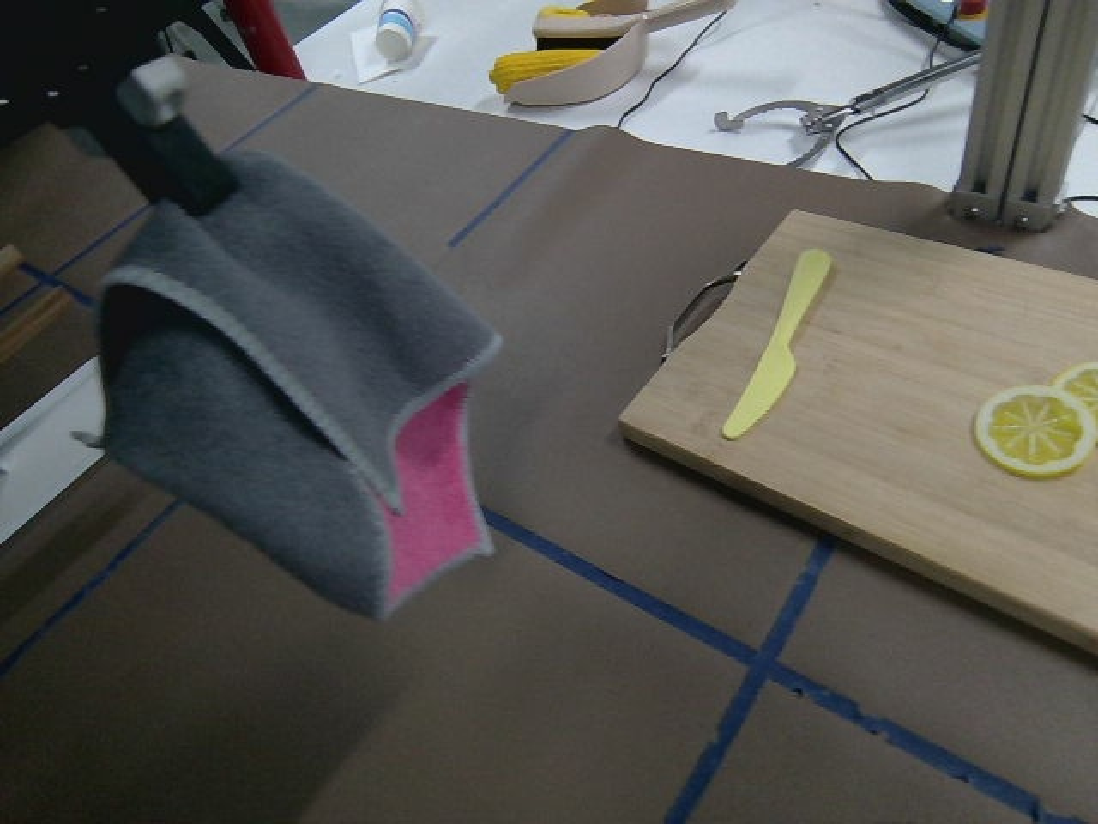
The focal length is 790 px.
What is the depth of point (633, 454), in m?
0.506
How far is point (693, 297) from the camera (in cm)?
58.7
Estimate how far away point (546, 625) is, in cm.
44.0
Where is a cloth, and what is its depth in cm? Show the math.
Pixel: (292, 364)
Edges: (225, 525), (403, 253)
Apparent span = √((403 − 225)² + (525 − 253)²) = 325 px
Physical span ≈ 11.9 cm
Distance = focal length × physical span / apparent span = 790 × 11.9 / 325 = 28.9 cm
